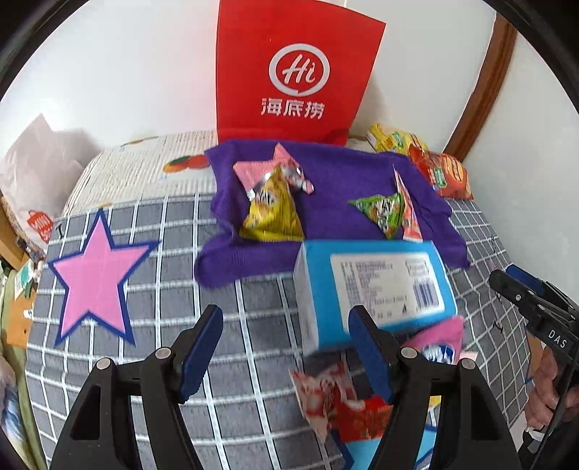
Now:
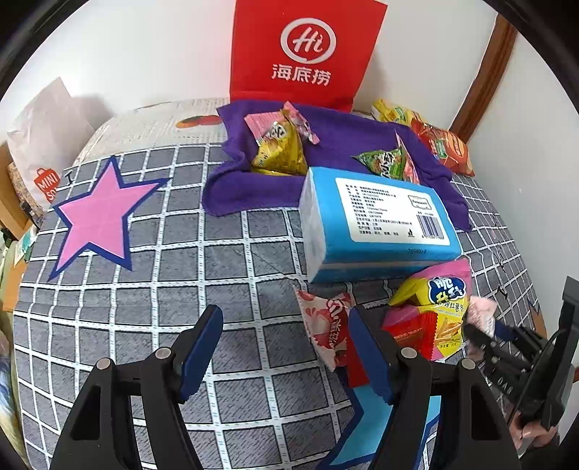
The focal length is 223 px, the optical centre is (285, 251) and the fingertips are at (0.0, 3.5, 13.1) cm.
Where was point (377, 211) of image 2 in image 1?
[372, 291]
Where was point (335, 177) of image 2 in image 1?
[329, 253]
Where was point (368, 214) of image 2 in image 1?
[363, 296]
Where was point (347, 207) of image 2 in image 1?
[341, 292]
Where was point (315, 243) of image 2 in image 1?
[309, 327]
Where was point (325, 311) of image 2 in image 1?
[318, 391]
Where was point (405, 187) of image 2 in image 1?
[402, 250]
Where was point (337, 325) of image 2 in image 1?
[329, 399]
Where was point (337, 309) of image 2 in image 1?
[329, 387]
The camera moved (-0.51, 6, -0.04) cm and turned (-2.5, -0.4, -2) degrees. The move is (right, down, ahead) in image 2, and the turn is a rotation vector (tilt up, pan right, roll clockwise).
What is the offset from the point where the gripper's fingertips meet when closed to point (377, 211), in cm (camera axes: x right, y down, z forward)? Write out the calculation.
Same point in image 1: (372, 291)
Lens distortion: too large to triangulate
Depth by eye ~ 16.9 cm
Right of the camera ~ 7.5 cm
Down from the camera ~ -3.3 cm
From the fingertips = (right, down, depth) - fingertips = (7.5, -3.3, 16.9) - (0.0, 3.5, 13.1) = (7.5, -6.8, 3.8) cm
If I closed now, would that point be between the fingertips? no
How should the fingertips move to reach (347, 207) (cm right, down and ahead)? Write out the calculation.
Same point in image 1: (341, 292)
Lens distortion: small
With the camera's turn undone = (341, 292) rotated by (2.5, 0.4, 2) degrees = (341, 284)
Parallax in y = 284 - 207 = 77 px
Pixels from centre = 284 - 251 = 33 px
Depth = (focal length * move down - pixels from centre * move ahead) / parallax = (223 * 6 - 33 * (-0.04)) / 77 = (1338 - (-1.32)) / 77 = 1339.32 / 77 = 17.4 cm
Right of the camera ~ 5.1 cm
Down from the camera ~ -3.6 cm
From the fingertips = (right, down, depth) - fingertips = (5.1, -3.6, 17.4) - (0.0, 3.5, 13.1) = (5.1, -7.1, 4.3) cm
If I closed now, would that point be between the fingertips? no
